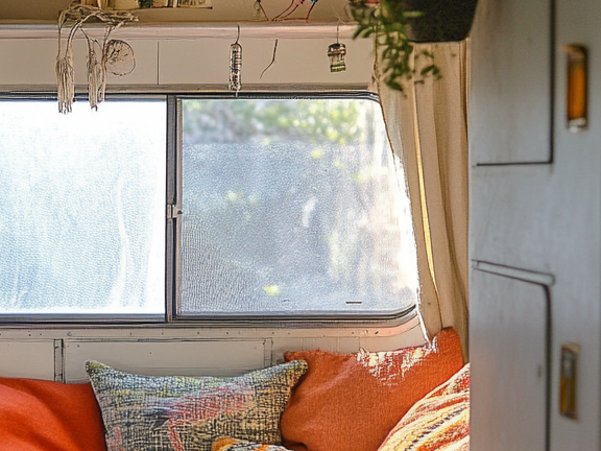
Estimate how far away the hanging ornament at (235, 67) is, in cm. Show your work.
Opposite edges: (237, 35), (234, 93)
Actual size ≈ 17.8 cm
Size in pixels = √((237 - 234)² + (93 - 35)²) = 58 px
Focal length ≈ 1160 px
Depth = focal length · actual size / size in pixels = 1160 · 17.8 / 58 = 356.0 cm
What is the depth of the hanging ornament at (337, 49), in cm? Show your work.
Opposite edges: (339, 24), (339, 73)
Actual size ≈ 14.8 cm
Size in pixels = 73 - 24 = 49 px
Depth = focal length · actual size / size in pixels = 1160 · 14.8 / 49 = 350.4 cm
